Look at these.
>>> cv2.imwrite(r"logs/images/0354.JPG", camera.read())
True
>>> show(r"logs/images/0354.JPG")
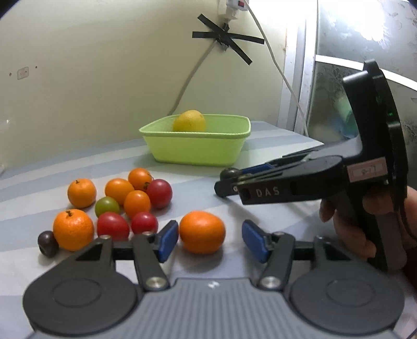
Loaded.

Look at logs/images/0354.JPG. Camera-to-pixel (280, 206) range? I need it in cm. 22.4 centimetres or so.
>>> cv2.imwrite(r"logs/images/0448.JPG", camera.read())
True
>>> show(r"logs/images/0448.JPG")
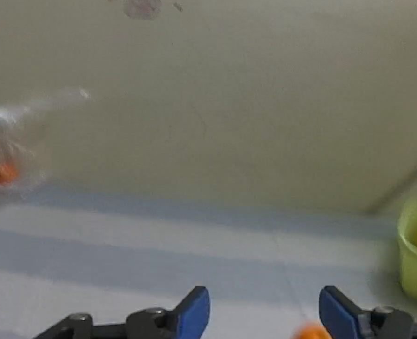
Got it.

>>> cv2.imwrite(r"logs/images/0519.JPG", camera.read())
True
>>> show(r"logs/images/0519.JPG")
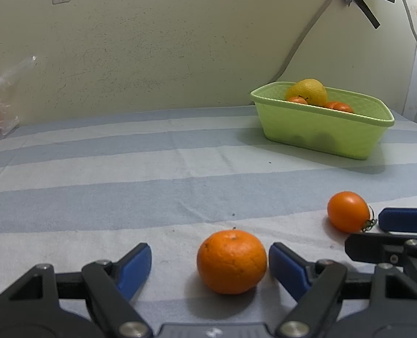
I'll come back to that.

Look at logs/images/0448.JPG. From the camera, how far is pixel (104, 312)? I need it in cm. It's about 21.9 centimetres away.
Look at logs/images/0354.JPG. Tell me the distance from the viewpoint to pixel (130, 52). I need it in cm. Estimated at 33.6 centimetres.
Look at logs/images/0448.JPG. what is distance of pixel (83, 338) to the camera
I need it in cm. Roughly 8.1 centimetres.
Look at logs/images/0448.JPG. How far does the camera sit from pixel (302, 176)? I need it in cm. 42.5 centimetres, roughly.
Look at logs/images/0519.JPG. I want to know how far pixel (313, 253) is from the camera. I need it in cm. 16.5 centimetres.
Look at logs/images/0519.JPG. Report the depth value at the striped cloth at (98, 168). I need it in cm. The camera is 26.4 centimetres from the striped cloth at (98, 168).
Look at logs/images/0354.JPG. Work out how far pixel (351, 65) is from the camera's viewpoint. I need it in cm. About 38.9 centimetres.
